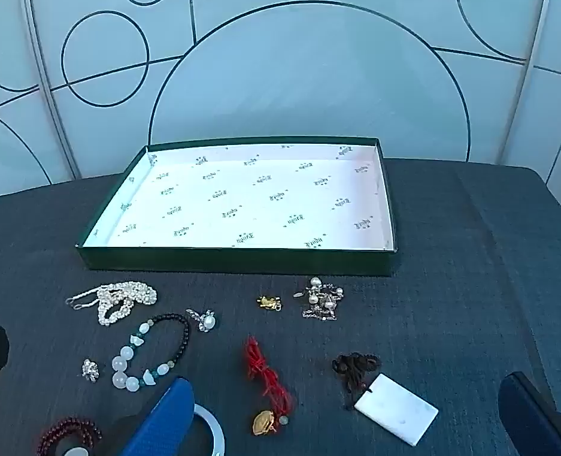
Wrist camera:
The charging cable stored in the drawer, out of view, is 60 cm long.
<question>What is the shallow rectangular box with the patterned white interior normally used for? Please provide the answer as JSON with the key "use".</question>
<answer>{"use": "holding or storing small items"}</answer>
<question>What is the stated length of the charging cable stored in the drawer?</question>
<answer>60 cm</answer>
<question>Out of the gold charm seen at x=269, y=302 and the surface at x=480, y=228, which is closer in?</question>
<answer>From the camera's viewpoint, the closer of the gold charm seen at x=269, y=302 and the surface at x=480, y=228 is the gold charm seen at x=269, y=302.</answer>
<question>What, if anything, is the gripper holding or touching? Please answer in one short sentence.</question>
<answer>The gripper does not appear to be holding anything.</answer>
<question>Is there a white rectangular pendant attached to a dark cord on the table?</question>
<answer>Yes, there is.</answer>
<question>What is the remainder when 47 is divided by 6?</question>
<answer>The remainder is 5.</answer>
